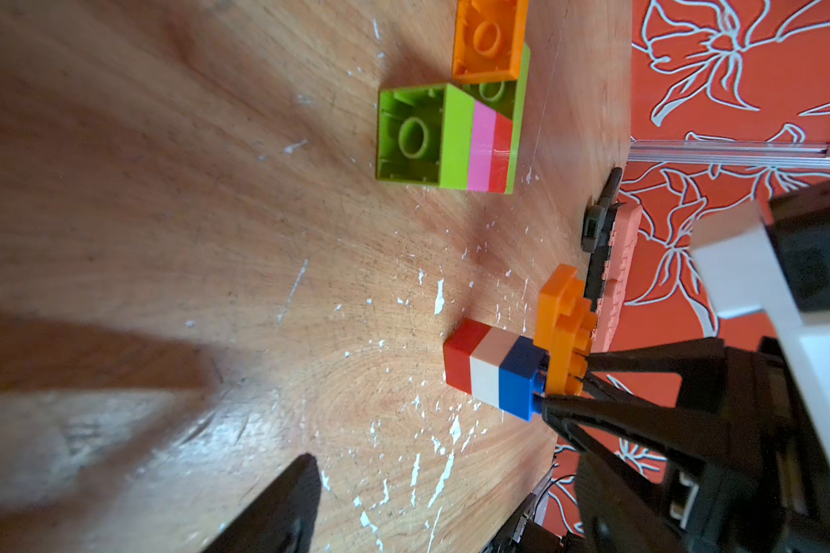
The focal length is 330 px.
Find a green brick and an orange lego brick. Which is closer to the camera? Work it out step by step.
Green brick: pixel (425, 115), depth: about 12.0 cm
Orange lego brick: pixel (490, 19), depth: about 14.8 cm
Comparison: 12.0 < 14.8
Answer: green brick
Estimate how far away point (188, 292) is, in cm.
8.7
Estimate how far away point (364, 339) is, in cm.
14.6
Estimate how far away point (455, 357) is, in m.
0.205
